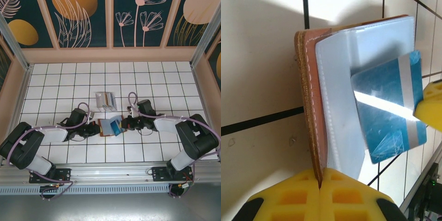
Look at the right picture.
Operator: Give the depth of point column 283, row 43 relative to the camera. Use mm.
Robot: About 93 millimetres.
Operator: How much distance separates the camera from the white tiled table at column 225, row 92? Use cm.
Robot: About 7.4 centimetres.
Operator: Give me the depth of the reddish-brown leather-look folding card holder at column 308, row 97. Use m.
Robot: About 0.076 metres.
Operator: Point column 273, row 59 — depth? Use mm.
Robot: About 90 millimetres.
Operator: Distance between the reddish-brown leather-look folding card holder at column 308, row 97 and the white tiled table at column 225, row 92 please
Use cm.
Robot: About 3.5 centimetres.
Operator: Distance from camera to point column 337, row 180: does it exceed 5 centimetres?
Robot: Yes.
